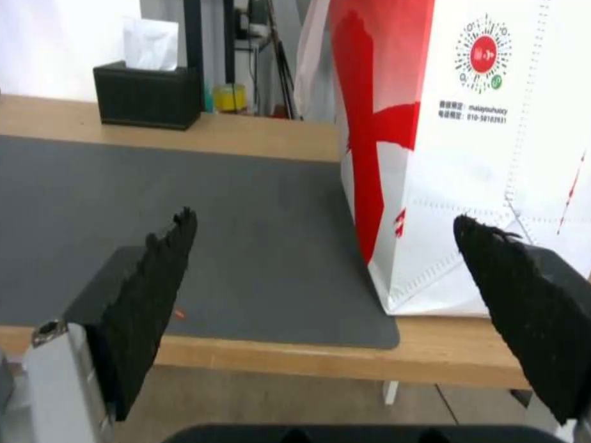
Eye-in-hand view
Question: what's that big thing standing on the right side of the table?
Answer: a white and red paper bag

Question: From the camera, how far is the bag at (478, 152)? A rough figure will do.
Answer: about 25 centimeters

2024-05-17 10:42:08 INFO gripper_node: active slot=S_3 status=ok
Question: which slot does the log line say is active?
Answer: S_3

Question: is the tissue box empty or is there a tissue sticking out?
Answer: there's a white tissue sticking out of the top.

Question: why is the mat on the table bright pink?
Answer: it isn't pink, it's dark grey

